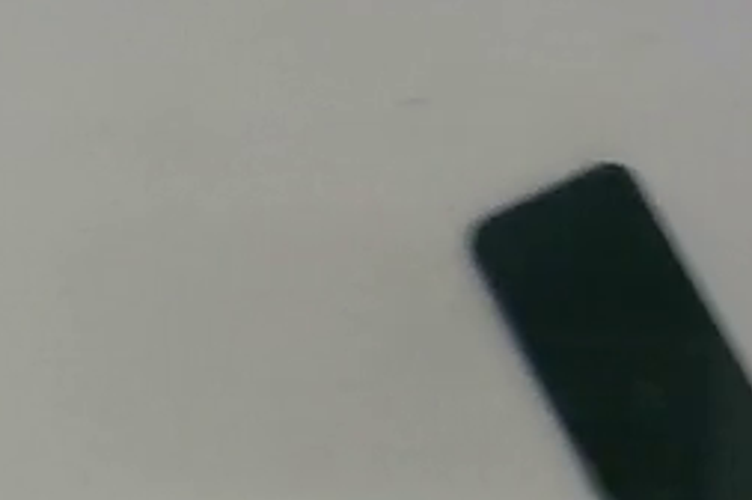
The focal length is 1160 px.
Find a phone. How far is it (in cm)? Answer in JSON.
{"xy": [667, 424], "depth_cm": 42.6}
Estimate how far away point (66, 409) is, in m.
0.45
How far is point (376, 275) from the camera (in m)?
0.45
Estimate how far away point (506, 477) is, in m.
0.43
